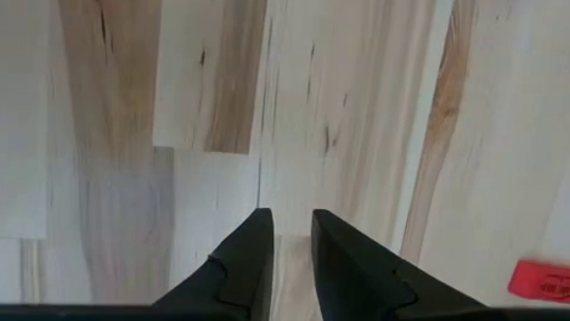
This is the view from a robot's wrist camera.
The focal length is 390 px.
What's the camera depth reading for the point at (218, 258)?
7.4 centimeters
For this image, determine the depth of the point at (312, 114).
18.6 centimeters
What's the distance to the point at (22, 265) from the camera position?
17.1 centimeters
From where the camera sits, does the point at (135, 44) lie nearer than the point at (417, 195)?
yes
What's the distance from my viewpoint to the point at (106, 0)?
15.5 centimeters
Can you tell how far the point at (65, 212) is from the camera?
17.0 centimeters
What distance is there between the point at (22, 265) and the point at (417, 195)?
19.4 centimeters
